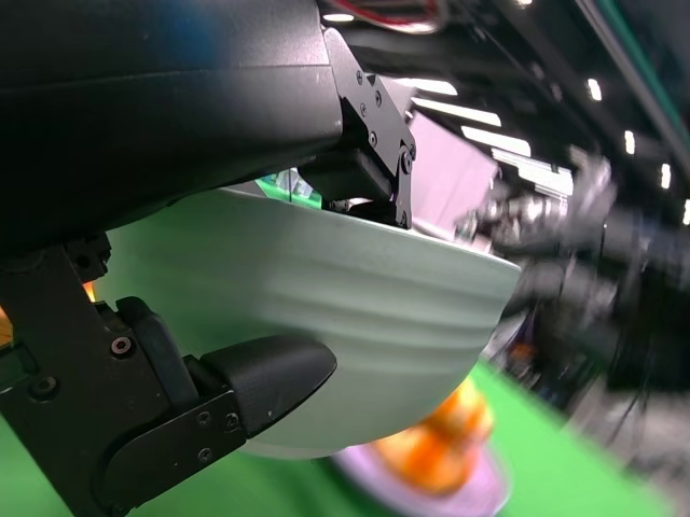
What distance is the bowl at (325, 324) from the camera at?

10.6 centimeters

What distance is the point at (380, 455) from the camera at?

38.8 centimeters

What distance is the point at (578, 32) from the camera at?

373.8 centimeters

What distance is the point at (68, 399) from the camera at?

6.2 centimeters

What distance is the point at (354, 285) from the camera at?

10.5 centimeters

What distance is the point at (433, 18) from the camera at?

440.7 centimeters

